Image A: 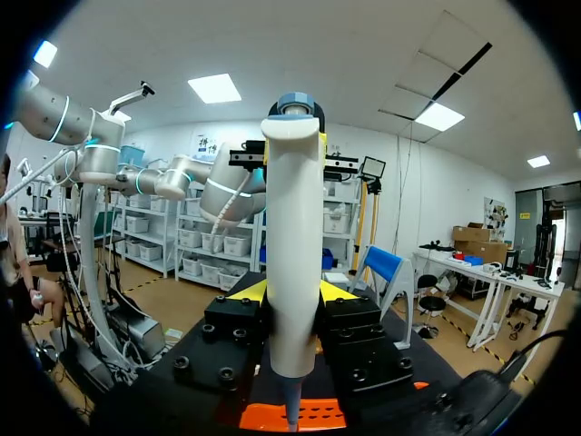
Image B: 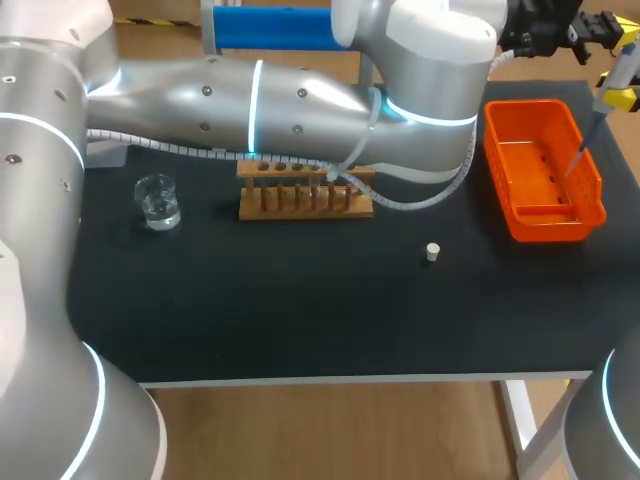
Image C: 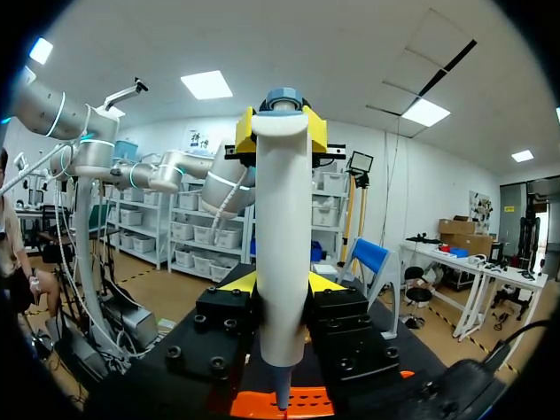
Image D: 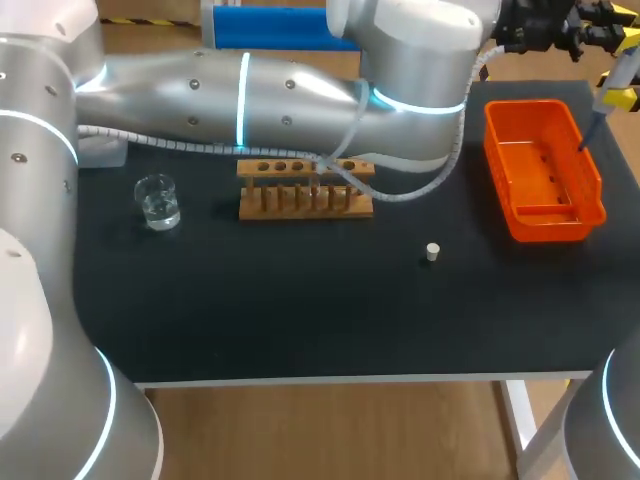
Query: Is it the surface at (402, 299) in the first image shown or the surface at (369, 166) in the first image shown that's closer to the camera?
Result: The surface at (369, 166) in the first image shown.
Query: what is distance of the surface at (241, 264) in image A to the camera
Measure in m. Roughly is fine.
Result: 2.5 metres.
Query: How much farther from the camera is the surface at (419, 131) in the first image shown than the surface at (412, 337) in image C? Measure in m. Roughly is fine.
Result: 2.0 metres.
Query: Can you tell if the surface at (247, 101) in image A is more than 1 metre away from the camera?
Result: Yep.
